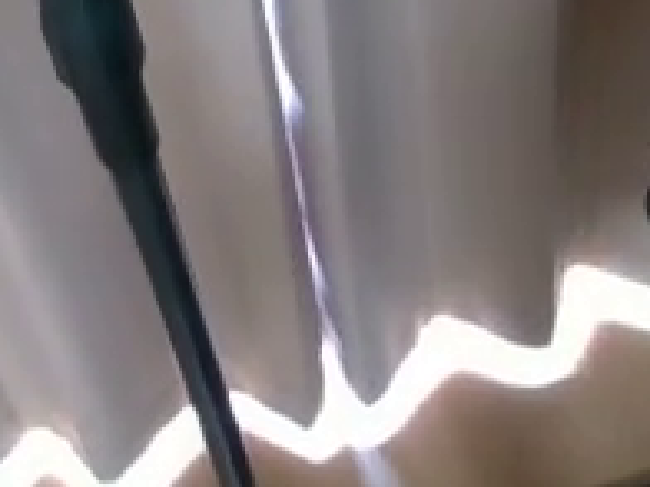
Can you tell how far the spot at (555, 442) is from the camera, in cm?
109.4 centimeters
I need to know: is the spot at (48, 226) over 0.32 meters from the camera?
yes
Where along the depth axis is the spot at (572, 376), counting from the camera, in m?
1.136 meters
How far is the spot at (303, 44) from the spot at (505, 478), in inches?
21.6 inches
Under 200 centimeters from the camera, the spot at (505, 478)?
yes
